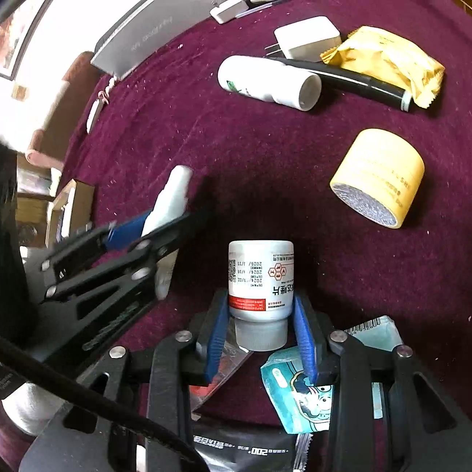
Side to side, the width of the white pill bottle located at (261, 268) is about 3 cm.
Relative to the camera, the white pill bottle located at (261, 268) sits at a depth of 11 cm.
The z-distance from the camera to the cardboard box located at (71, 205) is 25 cm.
